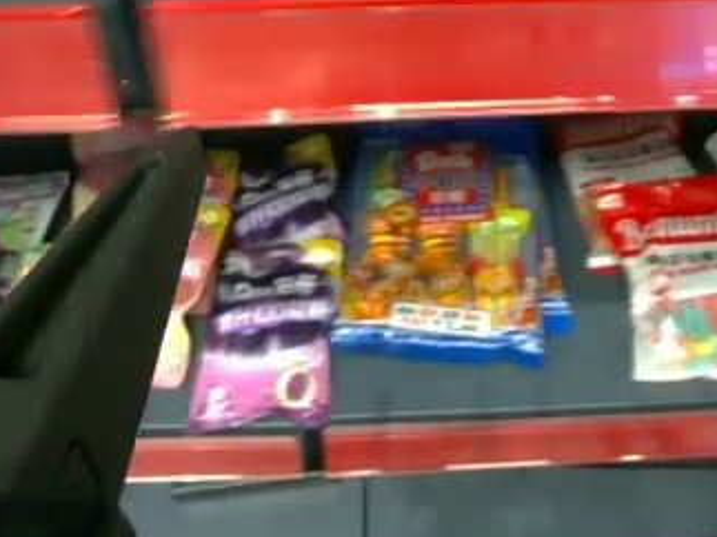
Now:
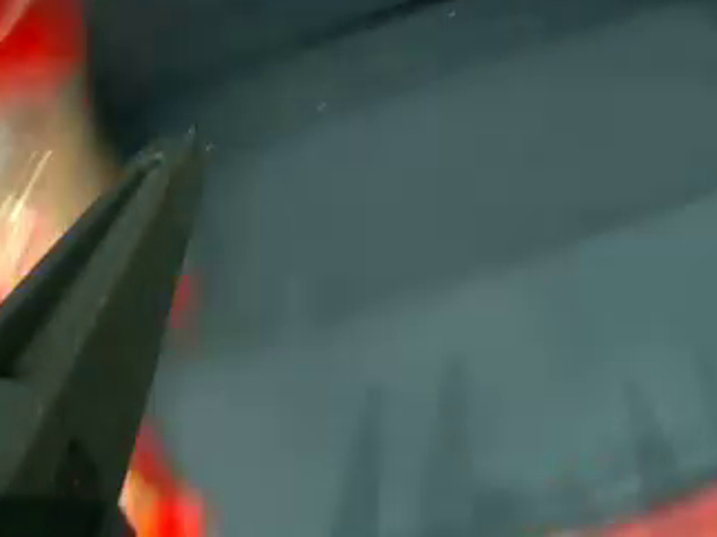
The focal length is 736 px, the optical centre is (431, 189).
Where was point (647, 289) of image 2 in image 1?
out of view
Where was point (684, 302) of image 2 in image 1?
out of view
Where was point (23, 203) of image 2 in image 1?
out of view
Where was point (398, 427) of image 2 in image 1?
out of view
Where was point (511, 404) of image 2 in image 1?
out of view
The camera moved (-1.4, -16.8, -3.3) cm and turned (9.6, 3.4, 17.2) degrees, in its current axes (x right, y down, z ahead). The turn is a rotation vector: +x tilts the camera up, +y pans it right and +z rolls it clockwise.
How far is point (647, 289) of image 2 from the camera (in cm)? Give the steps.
Same point in image 1: out of view, so can't triangulate
Depth ≈ 32.6 cm
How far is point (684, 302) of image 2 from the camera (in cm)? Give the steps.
Same point in image 1: out of view, so can't triangulate
Depth ≈ 31.8 cm
